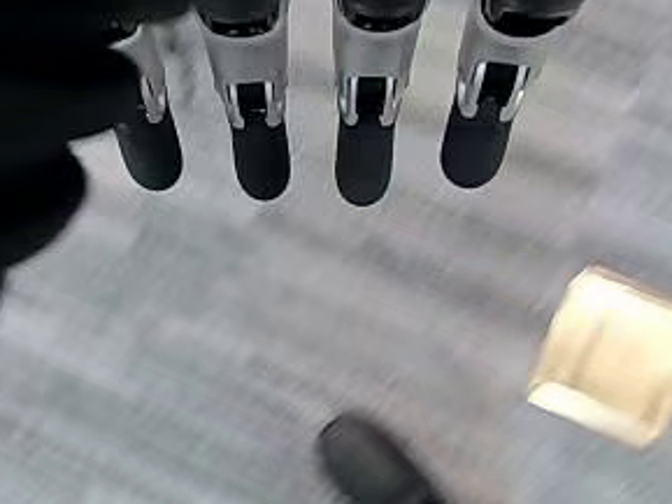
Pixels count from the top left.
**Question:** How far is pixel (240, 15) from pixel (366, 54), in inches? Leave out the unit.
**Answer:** 1.3

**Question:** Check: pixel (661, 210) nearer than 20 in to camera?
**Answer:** No.

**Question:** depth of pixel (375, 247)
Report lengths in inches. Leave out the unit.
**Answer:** 24.1

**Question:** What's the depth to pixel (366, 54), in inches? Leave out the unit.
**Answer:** 5.8

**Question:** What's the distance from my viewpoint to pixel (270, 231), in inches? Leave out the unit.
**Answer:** 24.4

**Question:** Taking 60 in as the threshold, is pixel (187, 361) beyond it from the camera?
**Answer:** No.

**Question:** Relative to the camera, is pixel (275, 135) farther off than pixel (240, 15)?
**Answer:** Yes.

